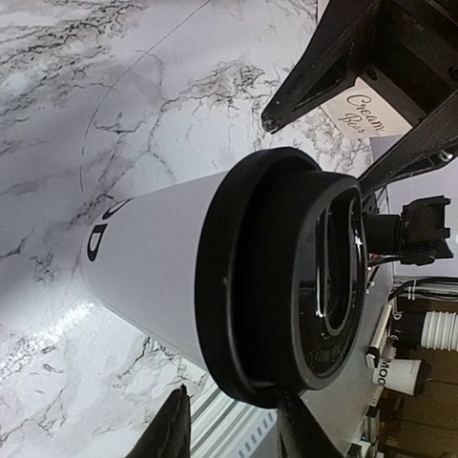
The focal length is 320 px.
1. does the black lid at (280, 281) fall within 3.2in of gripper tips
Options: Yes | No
Yes
